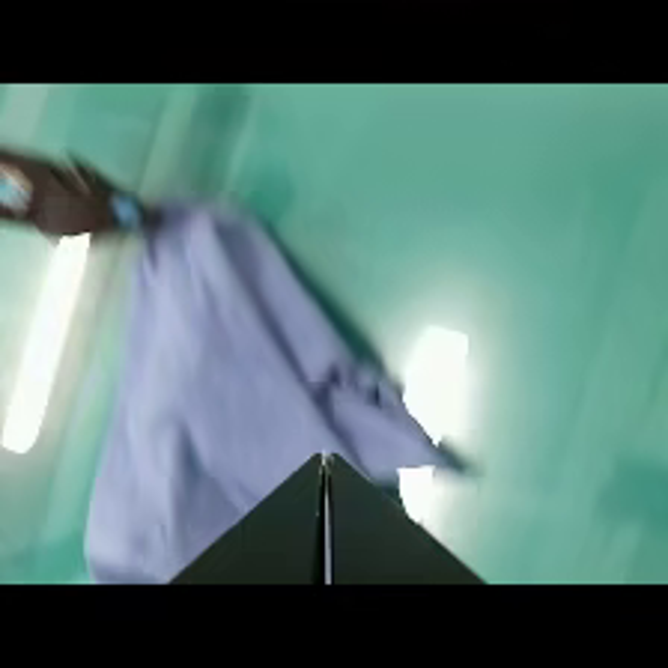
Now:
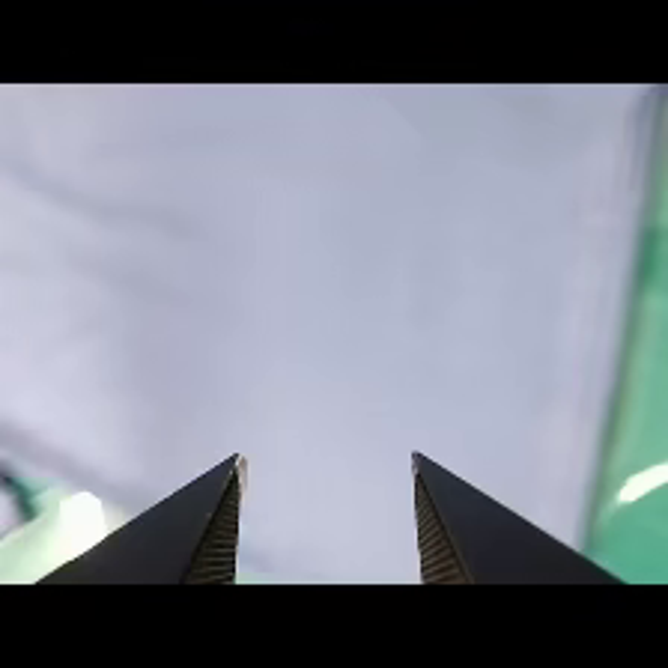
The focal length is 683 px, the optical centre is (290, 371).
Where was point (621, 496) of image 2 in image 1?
out of view
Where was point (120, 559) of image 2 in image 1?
on the gripper
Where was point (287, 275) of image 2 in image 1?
[517, 391]
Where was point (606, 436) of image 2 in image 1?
out of view
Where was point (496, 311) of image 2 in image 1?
out of view
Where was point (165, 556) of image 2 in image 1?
on the gripper
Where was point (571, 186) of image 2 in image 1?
out of view
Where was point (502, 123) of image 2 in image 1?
out of view
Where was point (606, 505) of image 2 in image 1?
out of view
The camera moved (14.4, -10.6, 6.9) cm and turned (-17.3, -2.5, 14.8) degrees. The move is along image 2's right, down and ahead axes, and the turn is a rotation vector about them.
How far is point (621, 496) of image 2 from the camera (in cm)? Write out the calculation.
In image 1: out of view, so can't triangulate
Depth by eye ≈ 28.5 cm
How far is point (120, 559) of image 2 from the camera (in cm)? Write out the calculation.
In image 1: it moves with the camera, so can't triangulate
Depth by eye ≈ 11.0 cm
